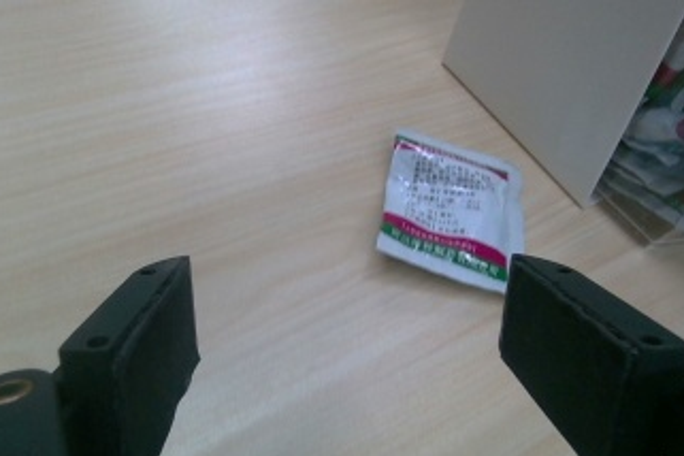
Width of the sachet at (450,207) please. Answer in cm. 6.8 centimeters
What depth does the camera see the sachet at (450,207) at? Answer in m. 0.207 meters
